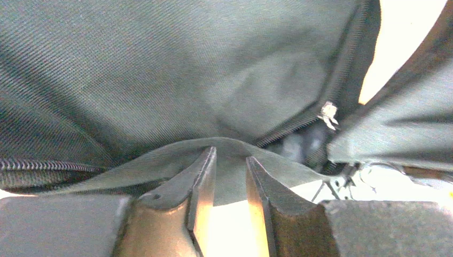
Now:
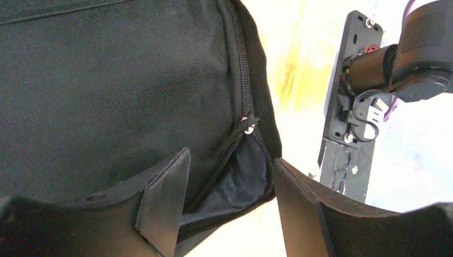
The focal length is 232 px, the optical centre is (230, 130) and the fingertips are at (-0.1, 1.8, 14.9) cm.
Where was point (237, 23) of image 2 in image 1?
[366, 8]
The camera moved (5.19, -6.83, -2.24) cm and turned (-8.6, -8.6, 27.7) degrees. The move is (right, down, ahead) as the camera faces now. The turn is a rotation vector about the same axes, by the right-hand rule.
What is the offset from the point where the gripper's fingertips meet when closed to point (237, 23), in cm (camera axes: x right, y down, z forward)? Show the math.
Match in image 1: (366, 8)
Lens distortion: small
Corrected for the turn = (366, 8) rotated by (8.6, 8.6, -27.7) degrees = (336, -126)
Parallax in y = -126 - 23 = -149 px
Pixels from centre = -126 - 130 = -256 px
Depth = (focal length * move down - pixels from centre * move ahead) / parallax = (232 * (-6.83) - (-256) * (-2.24)) / (-149) = (-1584.56 - 573.44) / (-149) = -2158 / (-149) = 14.5 cm
Right of the camera = (x - centre x) * depth / focal length = (237 - 230) * 14.5 / 232 = 0.4 cm
Down from the camera = (y - centre y) * depth / focal length = (23 - 130) * 14.5 / 232 = -6.7 cm
From the fingertips = (right, down, depth) - fingertips = (0.4, -6.7, 14.5) - (-0.1, 1.8, 14.9) = (0.5, -8.5, -0.4) cm
If I closed now, would that point be between the fingertips? no
